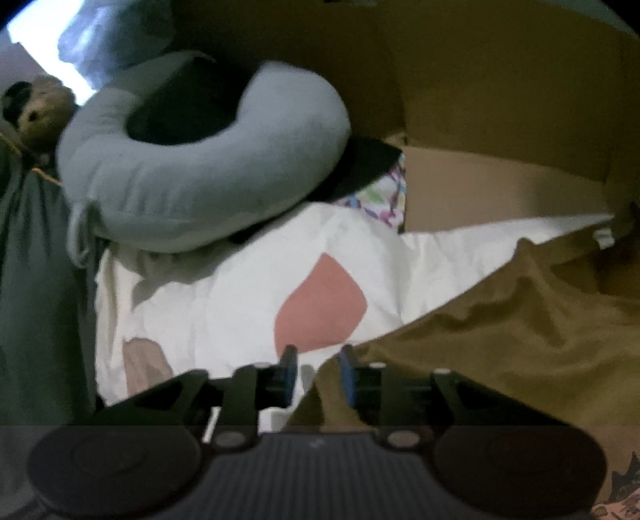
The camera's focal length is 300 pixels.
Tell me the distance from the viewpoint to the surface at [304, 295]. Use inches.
7.8
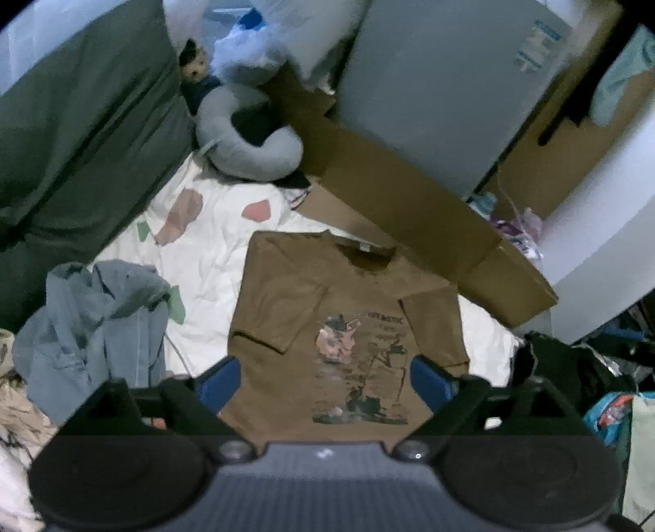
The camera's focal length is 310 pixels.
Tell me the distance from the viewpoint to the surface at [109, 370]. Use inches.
13.2
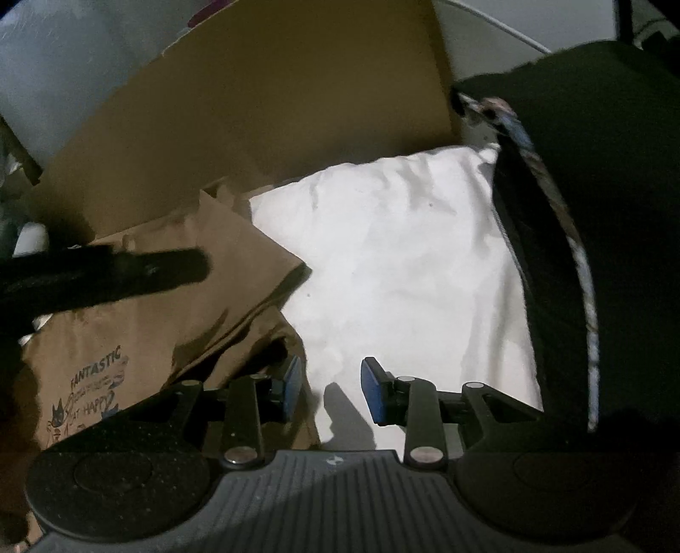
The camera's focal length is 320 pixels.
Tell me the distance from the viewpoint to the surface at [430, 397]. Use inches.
3.3
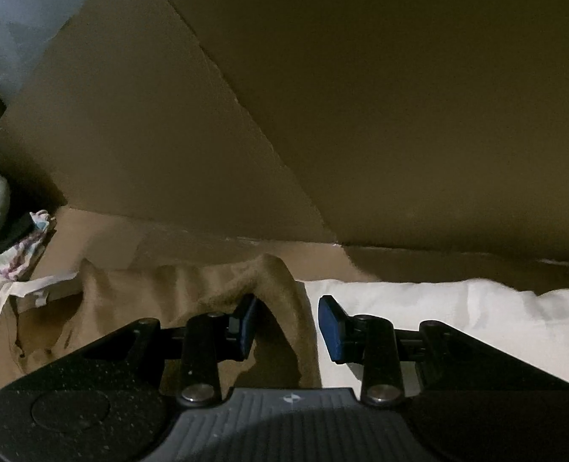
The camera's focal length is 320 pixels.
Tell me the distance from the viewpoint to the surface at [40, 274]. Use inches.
15.0
